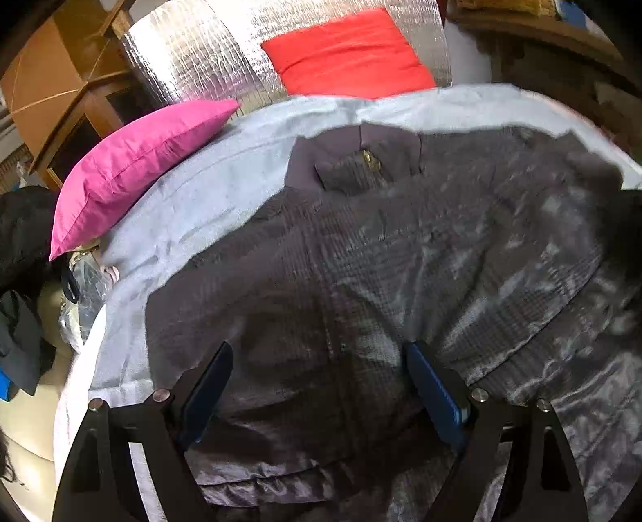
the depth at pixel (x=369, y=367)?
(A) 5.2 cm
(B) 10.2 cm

B

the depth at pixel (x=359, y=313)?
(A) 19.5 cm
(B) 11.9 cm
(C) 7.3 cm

B

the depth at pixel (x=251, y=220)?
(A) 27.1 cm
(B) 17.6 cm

A

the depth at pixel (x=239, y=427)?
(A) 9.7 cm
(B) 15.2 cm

A

